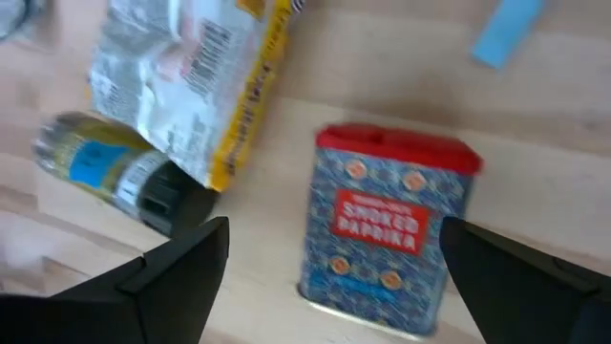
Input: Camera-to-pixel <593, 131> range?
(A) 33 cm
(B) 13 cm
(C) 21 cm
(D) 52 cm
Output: (B) 13 cm
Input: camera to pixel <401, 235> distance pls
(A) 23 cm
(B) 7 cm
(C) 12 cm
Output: (C) 12 cm
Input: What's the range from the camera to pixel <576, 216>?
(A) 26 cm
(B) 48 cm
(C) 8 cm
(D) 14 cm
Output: (D) 14 cm
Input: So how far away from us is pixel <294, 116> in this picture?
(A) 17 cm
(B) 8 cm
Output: (A) 17 cm
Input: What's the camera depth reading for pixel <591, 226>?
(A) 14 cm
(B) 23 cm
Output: (A) 14 cm
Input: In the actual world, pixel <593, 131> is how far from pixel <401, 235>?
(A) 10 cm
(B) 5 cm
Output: (A) 10 cm
